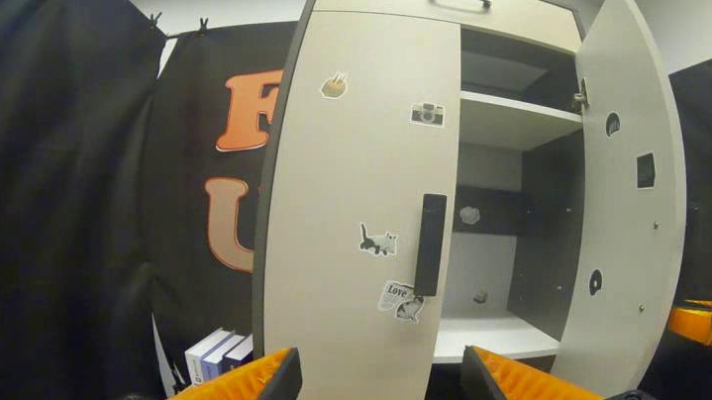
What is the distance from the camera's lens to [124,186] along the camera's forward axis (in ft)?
2.865

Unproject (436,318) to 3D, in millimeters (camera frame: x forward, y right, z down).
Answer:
(419, 114, 195)

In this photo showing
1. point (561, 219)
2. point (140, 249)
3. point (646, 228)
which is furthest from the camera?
point (140, 249)

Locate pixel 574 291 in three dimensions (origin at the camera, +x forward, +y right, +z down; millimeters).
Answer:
(431, 375, 182)

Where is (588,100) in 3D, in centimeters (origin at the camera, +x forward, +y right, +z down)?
(42.5, 40.8, -20.5)

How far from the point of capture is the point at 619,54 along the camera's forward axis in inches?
12.48

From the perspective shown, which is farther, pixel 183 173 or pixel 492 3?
pixel 183 173

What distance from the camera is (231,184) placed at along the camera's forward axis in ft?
3.261

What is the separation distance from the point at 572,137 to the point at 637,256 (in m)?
0.312

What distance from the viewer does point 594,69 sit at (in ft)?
1.288

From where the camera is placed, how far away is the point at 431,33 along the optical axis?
45.4 cm

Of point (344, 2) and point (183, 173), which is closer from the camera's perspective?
point (344, 2)

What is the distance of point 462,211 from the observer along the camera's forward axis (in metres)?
0.743

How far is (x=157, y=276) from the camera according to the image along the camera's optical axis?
97.3 centimetres

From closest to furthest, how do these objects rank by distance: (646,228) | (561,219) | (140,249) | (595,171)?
(646,228), (595,171), (561,219), (140,249)

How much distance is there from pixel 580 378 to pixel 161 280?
1.248 meters

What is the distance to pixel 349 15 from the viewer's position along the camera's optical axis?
1.518ft

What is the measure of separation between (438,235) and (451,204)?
2.47 inches

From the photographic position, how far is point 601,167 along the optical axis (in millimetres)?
397

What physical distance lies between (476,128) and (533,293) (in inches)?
16.99

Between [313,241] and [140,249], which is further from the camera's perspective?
[140,249]

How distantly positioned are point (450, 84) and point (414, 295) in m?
0.361

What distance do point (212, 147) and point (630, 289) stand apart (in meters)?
1.168
